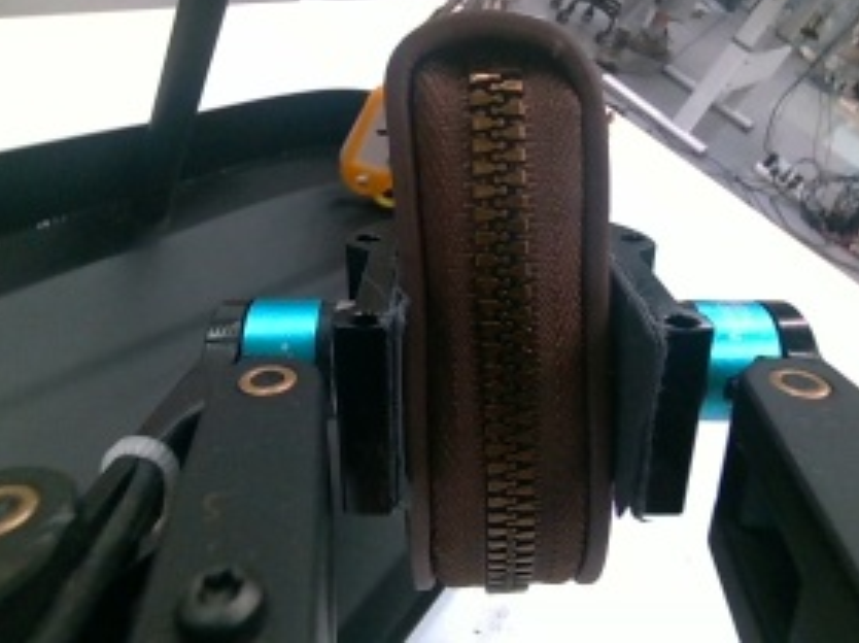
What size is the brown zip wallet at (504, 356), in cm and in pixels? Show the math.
Real span ≈ 8.0 cm
Edges: (496, 13), (511, 588)
Span in the image = sqrt((511 - 496)^2 + (588 - 13)^2) = 575 px
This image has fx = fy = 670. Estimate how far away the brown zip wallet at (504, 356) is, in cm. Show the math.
Depth = focal length * real span / span in the image = 670 * 8.0 / 575 = 9.3 cm
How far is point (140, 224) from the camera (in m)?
0.213
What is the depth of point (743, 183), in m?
2.448
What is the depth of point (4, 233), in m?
0.184
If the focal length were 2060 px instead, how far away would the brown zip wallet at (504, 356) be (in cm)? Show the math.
Depth = focal length * real span / span in the image = 2060 * 8.0 / 575 = 28.7 cm
